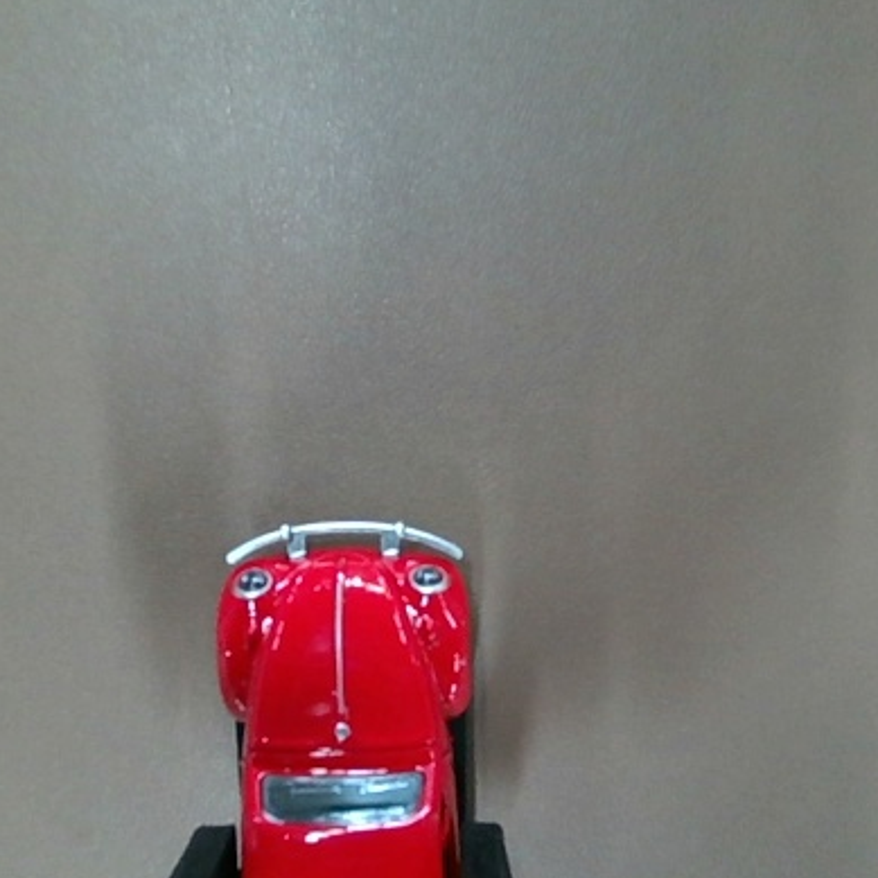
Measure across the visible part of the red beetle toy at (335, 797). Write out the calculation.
Physical span ≈ 3.5 cm
Opposite edges: (242, 797), (457, 797)
Span in pixels = 457 − 242 = 215 px
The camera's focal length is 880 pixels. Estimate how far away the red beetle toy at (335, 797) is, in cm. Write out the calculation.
Depth = focal length × physical span / span in pixels = 880 × 3.5 / 215 = 14.3 cm
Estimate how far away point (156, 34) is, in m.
0.16
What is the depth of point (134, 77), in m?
0.16
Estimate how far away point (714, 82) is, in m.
0.16
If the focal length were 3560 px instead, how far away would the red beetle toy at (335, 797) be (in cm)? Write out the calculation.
Depth = focal length × physical span / span in pixels = 3560 × 3.5 / 215 = 58.0 cm
